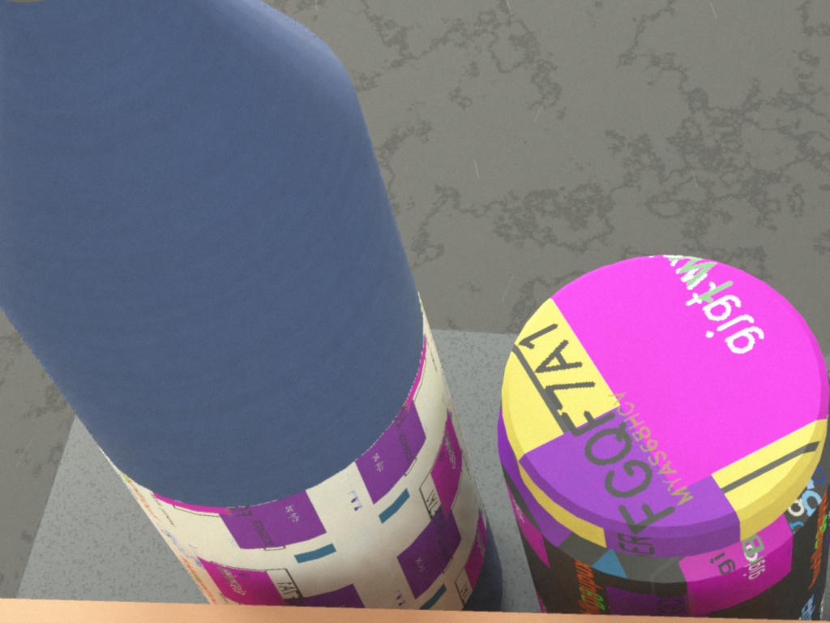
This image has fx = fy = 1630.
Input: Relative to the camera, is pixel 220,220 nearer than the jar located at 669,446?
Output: yes
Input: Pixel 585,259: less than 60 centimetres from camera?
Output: no
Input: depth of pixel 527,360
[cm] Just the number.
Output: 40.6
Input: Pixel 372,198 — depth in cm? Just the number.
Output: 34.2
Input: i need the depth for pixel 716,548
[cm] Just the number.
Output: 38.4
